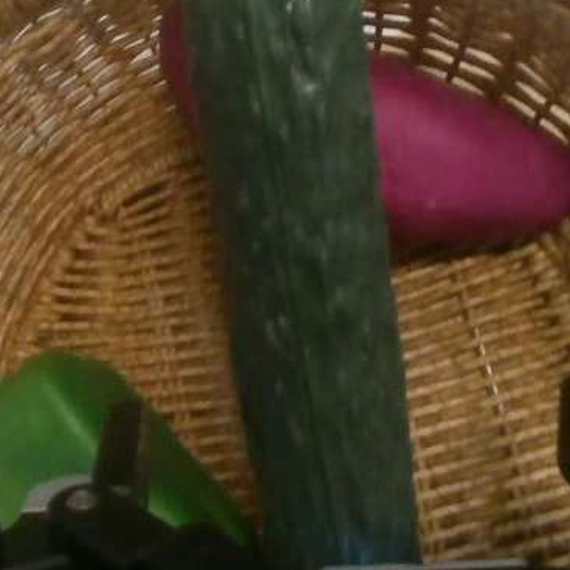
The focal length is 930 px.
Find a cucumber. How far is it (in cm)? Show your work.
Position in the image: (299, 200)
Edge pixels: (223, 236), (383, 218)
Apparent size = √((383 − 223)² + (236 − 218)²) = 161 px
Real size ≈ 3.3 cm
Depth = focal length × real size / apparent size = 930 × 3.3 / 161 = 19.1 cm
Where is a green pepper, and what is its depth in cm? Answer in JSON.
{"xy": [44, 425], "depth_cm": 21.8}
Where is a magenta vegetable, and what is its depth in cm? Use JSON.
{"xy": [470, 161], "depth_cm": 22.6}
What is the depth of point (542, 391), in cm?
23.9
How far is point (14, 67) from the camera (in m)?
0.26
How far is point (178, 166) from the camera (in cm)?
28.2
